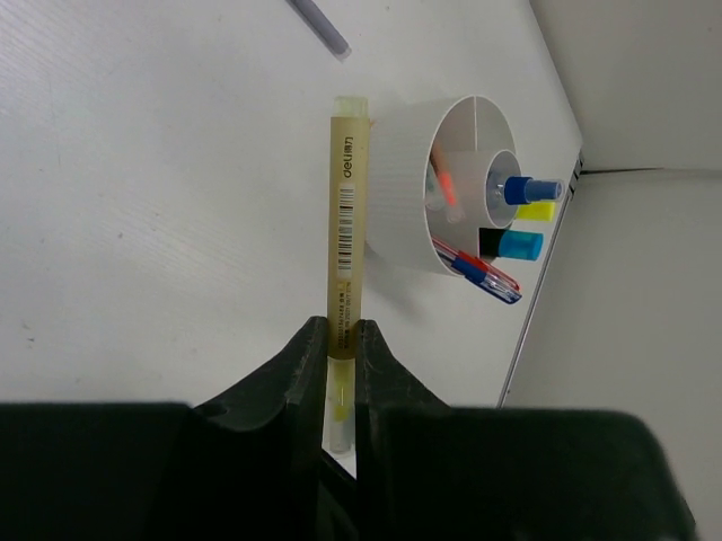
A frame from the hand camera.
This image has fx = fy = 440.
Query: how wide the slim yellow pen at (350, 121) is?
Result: 0.4 in.
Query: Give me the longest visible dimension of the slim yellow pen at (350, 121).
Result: 4.6 in.
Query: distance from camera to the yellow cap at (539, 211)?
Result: 15.2 in.
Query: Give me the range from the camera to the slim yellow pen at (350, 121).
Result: 4.8 in.
